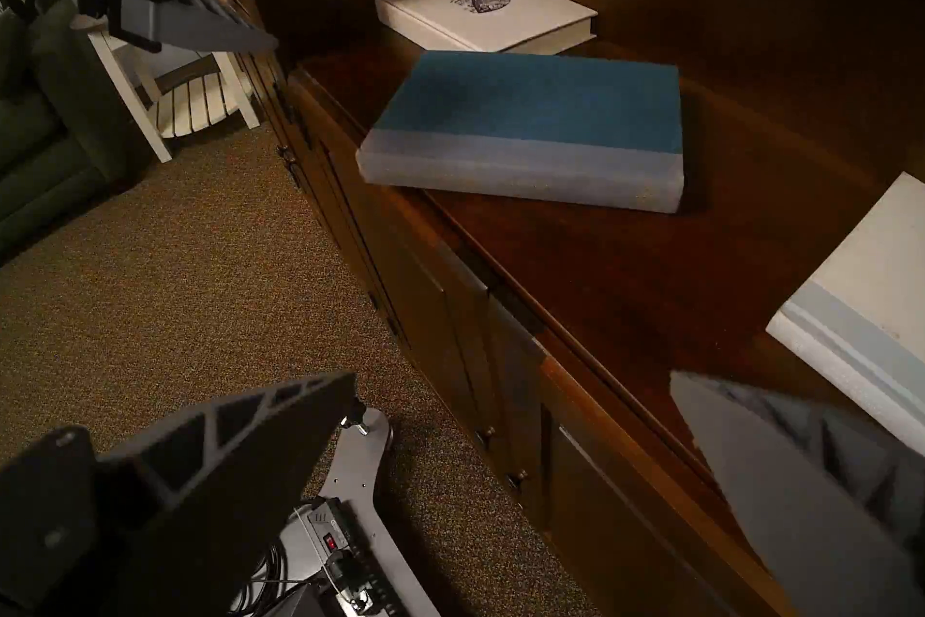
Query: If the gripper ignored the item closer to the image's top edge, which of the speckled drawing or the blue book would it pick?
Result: the blue book
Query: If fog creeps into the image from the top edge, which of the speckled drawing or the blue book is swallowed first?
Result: the speckled drawing
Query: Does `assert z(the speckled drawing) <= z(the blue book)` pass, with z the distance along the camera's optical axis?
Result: no
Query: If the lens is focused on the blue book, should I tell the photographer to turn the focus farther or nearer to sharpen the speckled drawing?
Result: farther
